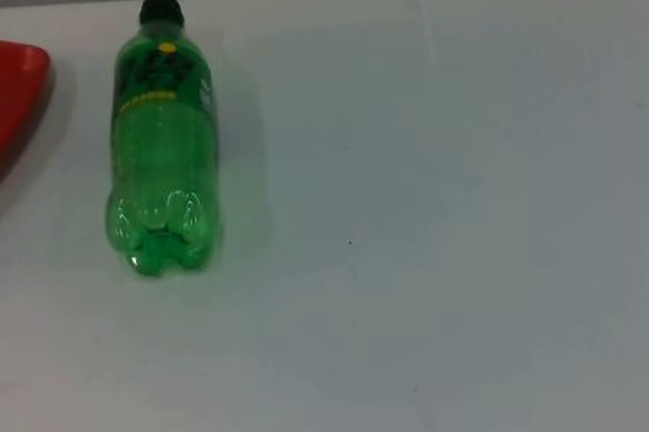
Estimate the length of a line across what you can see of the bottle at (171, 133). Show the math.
Real span ≈ 6.1 cm
Edge pixels: (111, 136), (215, 132)
Span in pixels = √((215 − 111)² + (136 − 132)²) = 104 px
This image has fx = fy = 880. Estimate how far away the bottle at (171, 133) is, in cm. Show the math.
Distance from the camera = focal length × real span / span in pixels = 880 × 6.1 / 104 = 51.6 cm
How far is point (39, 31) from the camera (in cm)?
68.6
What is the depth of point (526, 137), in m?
0.583
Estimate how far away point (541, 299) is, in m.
0.493
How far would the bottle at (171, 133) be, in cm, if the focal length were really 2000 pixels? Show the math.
Distance from the camera = focal length × real span / span in pixels = 2000 × 6.1 / 104 = 117.3 cm
